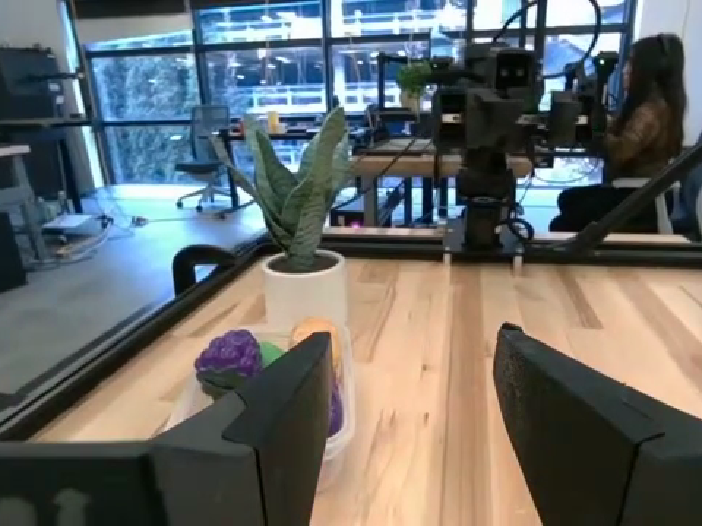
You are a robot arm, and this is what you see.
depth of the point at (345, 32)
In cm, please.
394.3
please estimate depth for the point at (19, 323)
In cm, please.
251.7
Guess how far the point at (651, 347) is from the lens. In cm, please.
47.8
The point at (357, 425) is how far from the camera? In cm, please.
38.2
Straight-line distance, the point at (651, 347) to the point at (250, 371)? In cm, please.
40.7
